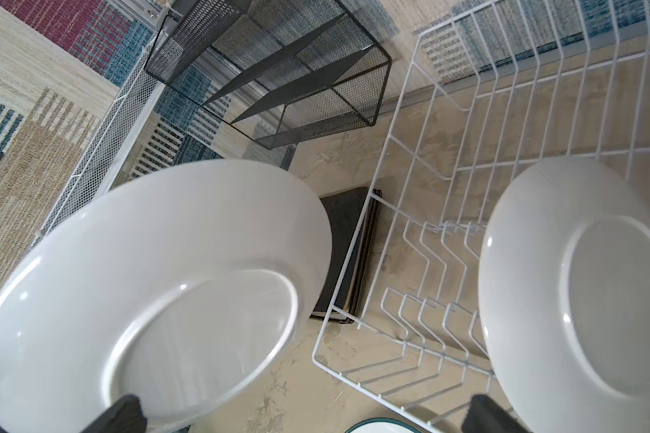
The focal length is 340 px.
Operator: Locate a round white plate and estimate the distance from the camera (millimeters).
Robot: (x=149, y=292), 148 millimetres
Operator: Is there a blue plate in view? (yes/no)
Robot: no
